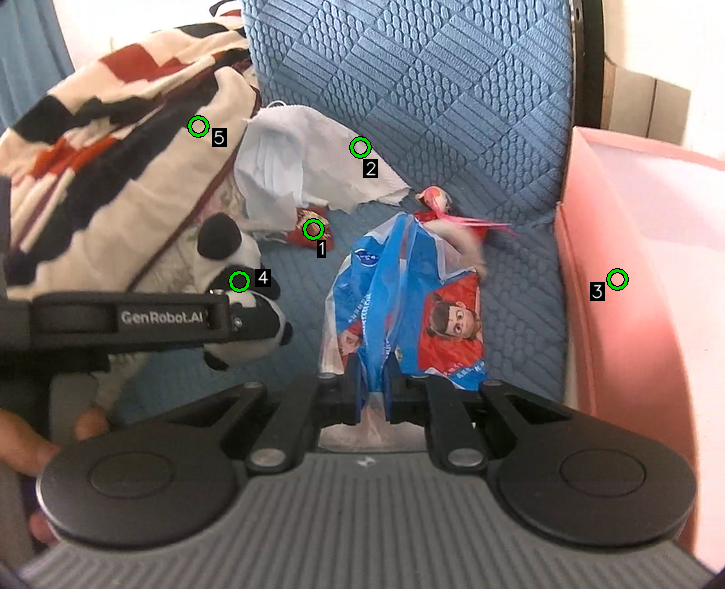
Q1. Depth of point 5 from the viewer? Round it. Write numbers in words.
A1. thirty-two centimetres

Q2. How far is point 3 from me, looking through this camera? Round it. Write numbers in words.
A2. sixteen centimetres

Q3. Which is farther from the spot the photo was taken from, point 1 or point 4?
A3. point 1

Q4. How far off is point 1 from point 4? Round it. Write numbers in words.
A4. sixteen centimetres

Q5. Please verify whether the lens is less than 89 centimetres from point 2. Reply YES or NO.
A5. YES

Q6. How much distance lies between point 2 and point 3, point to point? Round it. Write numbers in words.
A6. thirty-two centimetres

